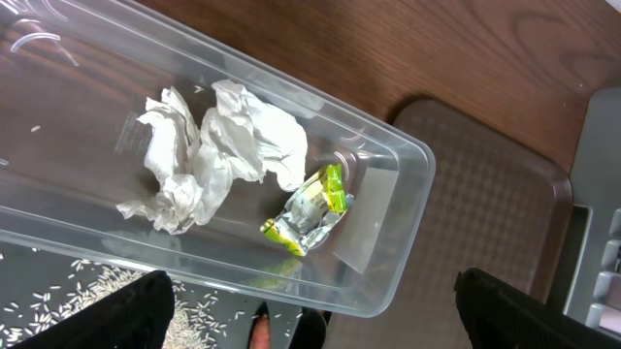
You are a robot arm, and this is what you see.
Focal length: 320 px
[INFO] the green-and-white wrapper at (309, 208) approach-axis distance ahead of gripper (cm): 18
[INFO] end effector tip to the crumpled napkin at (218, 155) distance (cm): 15
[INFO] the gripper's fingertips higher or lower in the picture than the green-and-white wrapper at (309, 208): lower
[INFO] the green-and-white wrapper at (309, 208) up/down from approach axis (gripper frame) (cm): down: 9
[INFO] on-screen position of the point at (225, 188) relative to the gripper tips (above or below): above
